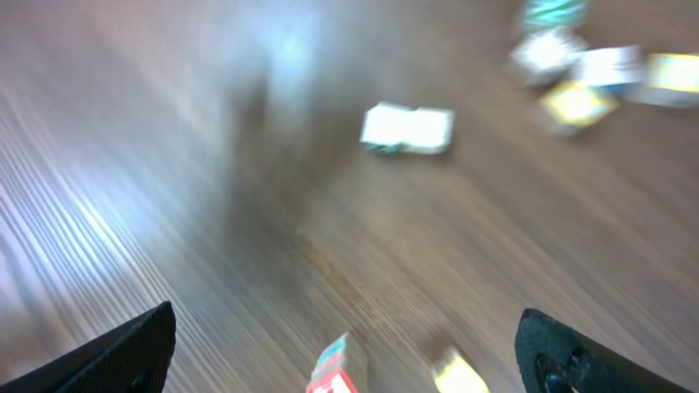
Q1. Between the point at column 564, row 137 and the point at column 48, row 173, which is nearer the lens?
Options: the point at column 564, row 137 | the point at column 48, row 173
A1. the point at column 564, row 137

Q2. What's the depth of the point at column 431, row 234 in this frame?
Options: 3 inches | 25 inches | 12 inches | 6 inches
A2. 12 inches

Q3. What is the true 3D distance from the point at column 685, row 182 to the point at column 194, row 235?
Options: 4 inches | 37 inches | 17 inches | 8 inches
A3. 17 inches

Q4. How far back from the lens is the point at column 194, row 235?
Options: 53 inches | 27 inches | 14 inches
A4. 14 inches

Q5. At what distance from the camera does the point at column 685, row 182 appear?
Options: 11 inches | 2 inches | 5 inches
A5. 11 inches

Q6. depth of the point at column 264, row 249
Options: 7 inches | 13 inches
A6. 13 inches

Q7. Guess how far the point at column 489, row 90 is from the lens.
Options: 12 inches | 6 inches | 4 inches | 8 inches
A7. 12 inches

